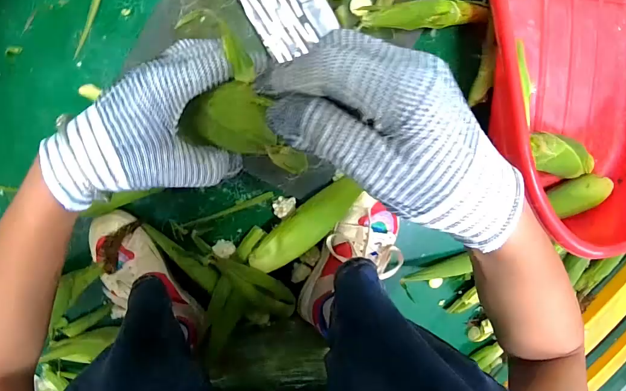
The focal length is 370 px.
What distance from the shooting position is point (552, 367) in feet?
0.78

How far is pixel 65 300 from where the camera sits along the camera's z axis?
436 millimetres

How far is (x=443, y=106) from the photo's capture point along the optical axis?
0.456ft

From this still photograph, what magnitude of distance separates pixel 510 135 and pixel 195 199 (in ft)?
1.36

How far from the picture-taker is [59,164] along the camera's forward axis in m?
0.18

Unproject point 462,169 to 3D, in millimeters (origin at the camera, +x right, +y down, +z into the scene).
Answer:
(63, -10, 149)

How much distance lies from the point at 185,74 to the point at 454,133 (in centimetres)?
14.4

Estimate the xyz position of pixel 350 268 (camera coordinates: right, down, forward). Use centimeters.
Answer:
(4.0, 7.7, 38.4)

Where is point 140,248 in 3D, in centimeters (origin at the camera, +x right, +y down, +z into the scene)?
(-22.6, 7.6, 45.4)

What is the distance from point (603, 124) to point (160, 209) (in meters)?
0.82

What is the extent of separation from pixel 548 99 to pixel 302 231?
1.542ft

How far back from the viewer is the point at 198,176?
22.1 centimetres

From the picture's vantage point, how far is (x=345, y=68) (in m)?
0.14

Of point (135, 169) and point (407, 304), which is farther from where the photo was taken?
point (407, 304)

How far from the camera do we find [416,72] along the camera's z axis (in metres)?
0.14

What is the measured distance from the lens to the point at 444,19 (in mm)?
438

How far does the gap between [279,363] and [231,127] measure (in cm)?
38.9

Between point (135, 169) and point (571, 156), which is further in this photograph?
point (571, 156)

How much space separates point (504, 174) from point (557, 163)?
1.363 ft

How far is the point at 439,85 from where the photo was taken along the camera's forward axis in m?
0.14
